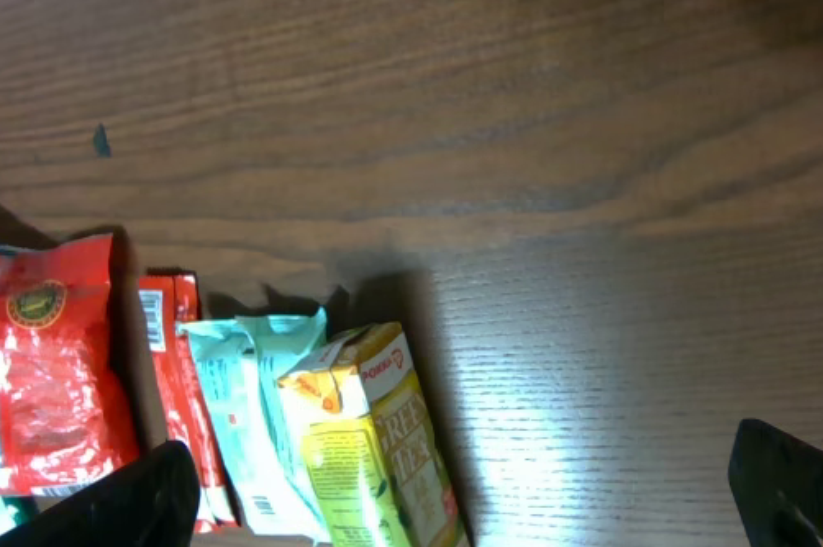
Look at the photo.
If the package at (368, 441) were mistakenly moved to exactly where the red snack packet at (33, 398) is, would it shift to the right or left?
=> Left.
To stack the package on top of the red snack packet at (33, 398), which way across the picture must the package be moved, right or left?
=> Left.
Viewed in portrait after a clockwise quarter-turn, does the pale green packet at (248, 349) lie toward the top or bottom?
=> Top.
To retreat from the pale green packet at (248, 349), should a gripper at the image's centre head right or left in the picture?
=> Right.
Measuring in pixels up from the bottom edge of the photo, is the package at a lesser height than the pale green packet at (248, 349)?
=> Yes.
